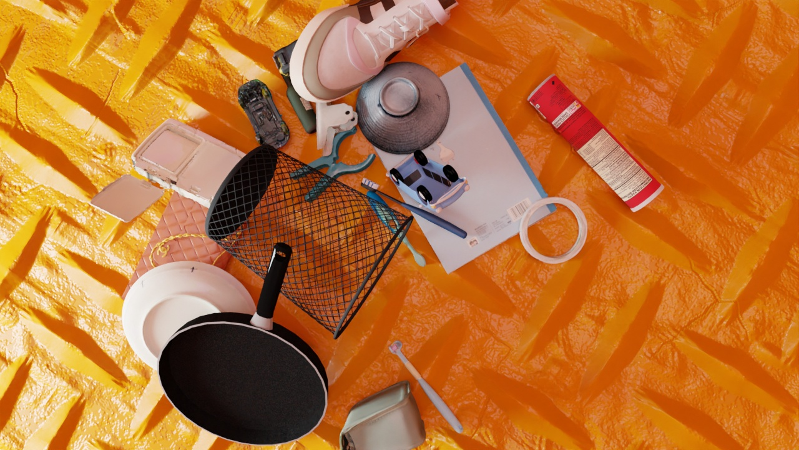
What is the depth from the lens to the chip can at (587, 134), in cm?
79.2
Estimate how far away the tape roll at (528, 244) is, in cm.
79.9
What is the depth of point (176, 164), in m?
0.760
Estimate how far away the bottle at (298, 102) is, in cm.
83.4
